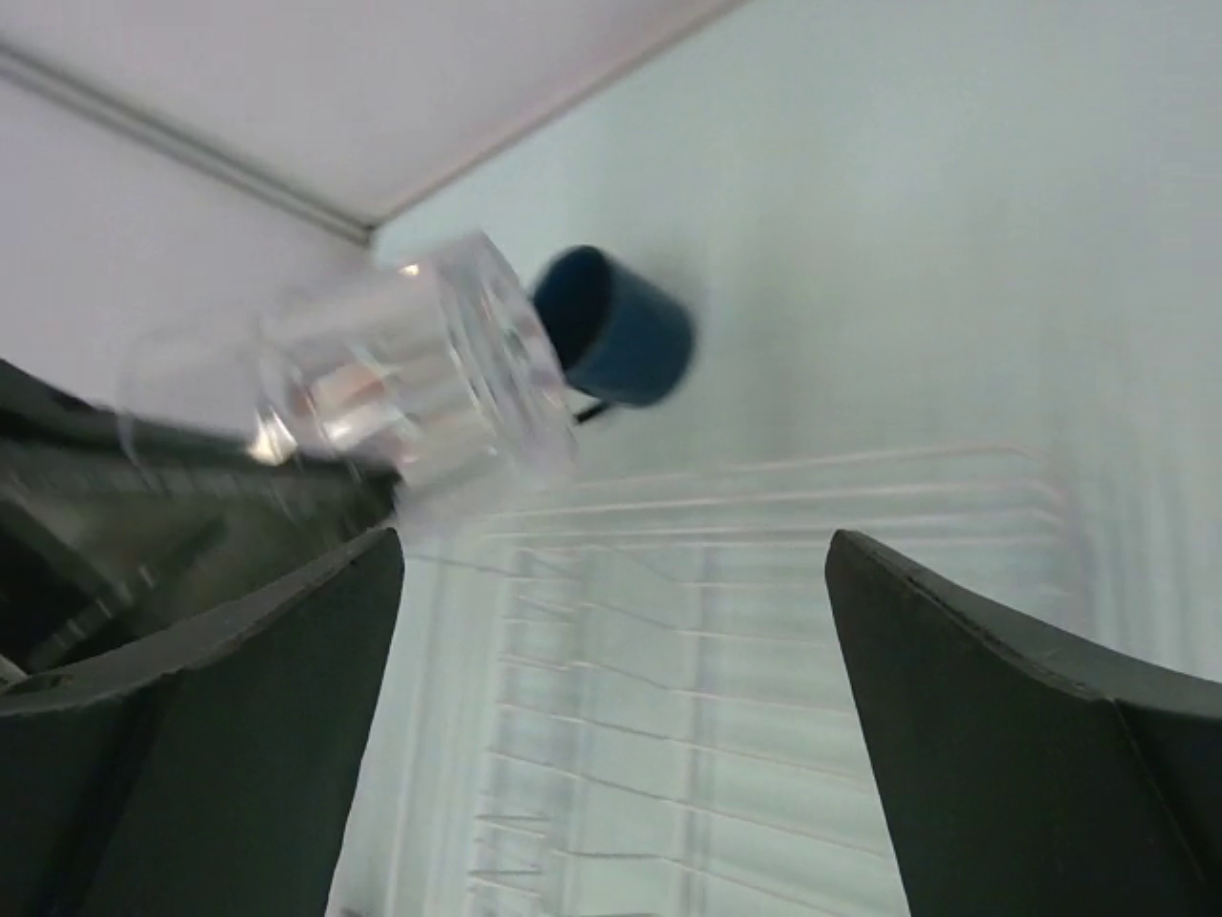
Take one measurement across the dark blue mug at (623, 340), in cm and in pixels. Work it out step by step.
True size ≈ 11.0 cm
Endpoints: (587, 246), (648, 405)
Size in pixels = sqrt((648 - 587)^2 + (405 - 246)^2) = 170 px
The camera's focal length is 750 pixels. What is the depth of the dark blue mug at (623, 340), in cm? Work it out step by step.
Distance = focal length * true size / size in pixels = 750 * 11.0 / 170 = 48.5 cm
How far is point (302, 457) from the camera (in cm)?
16.8
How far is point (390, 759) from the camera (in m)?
0.628
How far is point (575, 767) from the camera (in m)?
0.487
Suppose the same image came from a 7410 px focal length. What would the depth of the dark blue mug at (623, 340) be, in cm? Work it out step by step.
Distance = focal length * true size / size in pixels = 7410 * 11.0 / 170 = 479.5 cm
